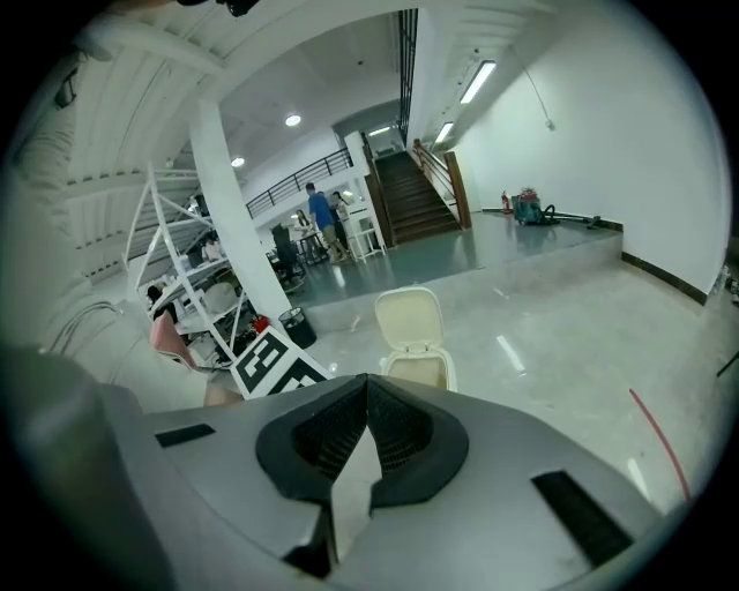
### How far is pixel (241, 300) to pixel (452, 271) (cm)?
Somewhere around 177.6 cm.

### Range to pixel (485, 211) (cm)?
Pixel (485, 211) sits about 369.1 cm away.

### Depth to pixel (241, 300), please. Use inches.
About 52.4 in.

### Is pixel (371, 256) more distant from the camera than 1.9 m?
Yes.

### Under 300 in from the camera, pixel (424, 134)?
Yes.

